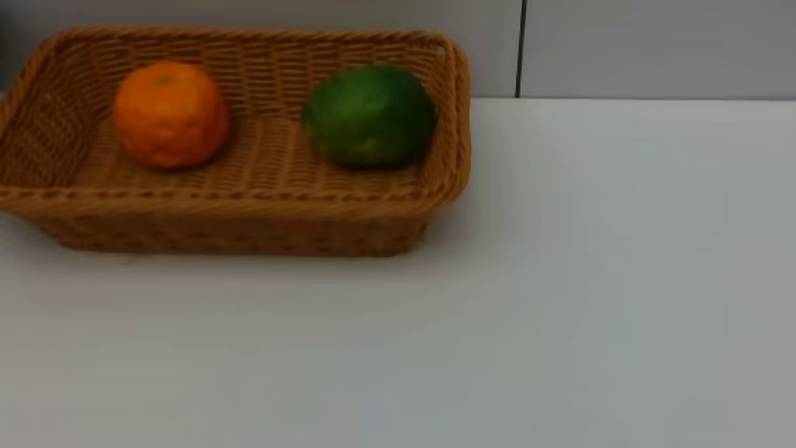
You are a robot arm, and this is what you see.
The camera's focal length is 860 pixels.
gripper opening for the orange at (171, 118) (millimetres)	71
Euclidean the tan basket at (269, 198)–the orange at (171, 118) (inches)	4.7
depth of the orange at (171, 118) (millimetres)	556
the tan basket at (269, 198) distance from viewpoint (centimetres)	48.7
